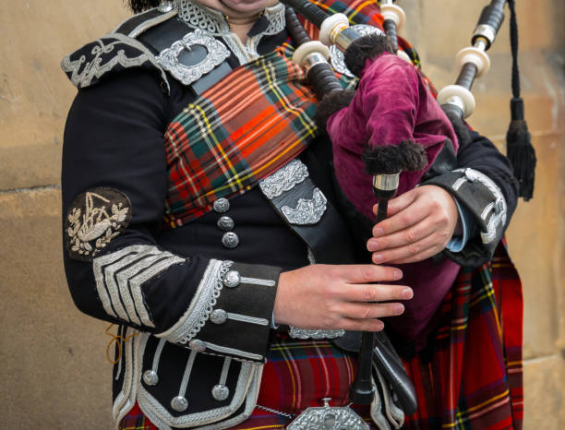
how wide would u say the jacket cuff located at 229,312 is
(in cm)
Maybe 14 centimetres.
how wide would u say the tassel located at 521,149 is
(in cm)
Maybe 4 centimetres.
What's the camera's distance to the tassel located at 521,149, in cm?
Somewhere near 165 centimetres.
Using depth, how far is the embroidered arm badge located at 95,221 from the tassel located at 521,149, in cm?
75 centimetres
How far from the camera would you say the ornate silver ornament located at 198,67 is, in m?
Around 1.32 metres.
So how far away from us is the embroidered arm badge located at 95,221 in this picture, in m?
The depth is 1.22 metres.
